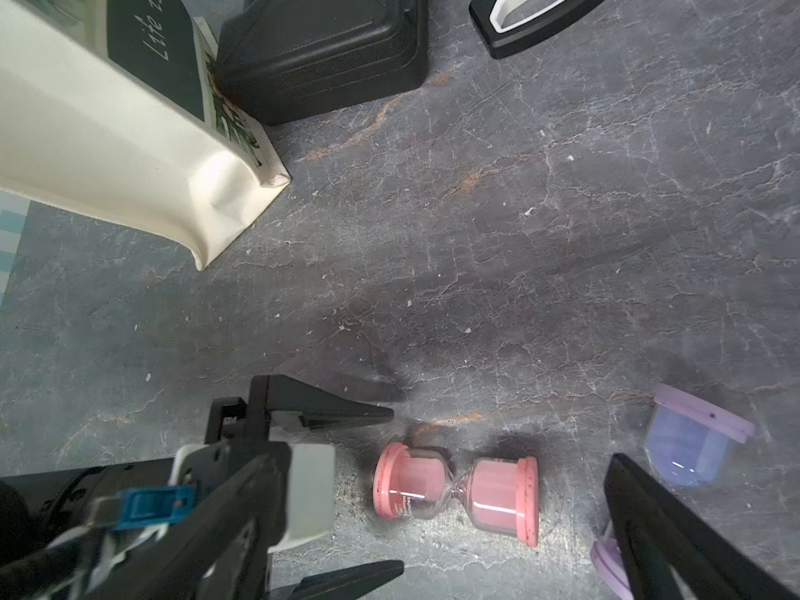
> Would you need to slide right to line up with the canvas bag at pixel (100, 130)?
No
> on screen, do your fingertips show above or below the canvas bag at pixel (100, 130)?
In the camera image, the fingertips are below the canvas bag at pixel (100, 130).
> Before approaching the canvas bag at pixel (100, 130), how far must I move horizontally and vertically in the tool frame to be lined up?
The in-plane displacement from the gripper axis to the canvas bag at pixel (100, 130) amounts to 248mm to the left and 77mm up.
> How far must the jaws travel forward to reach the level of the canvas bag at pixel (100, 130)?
Measured along the approach axis, the fingertips are short of the canvas bag at pixel (100, 130) by 197mm.
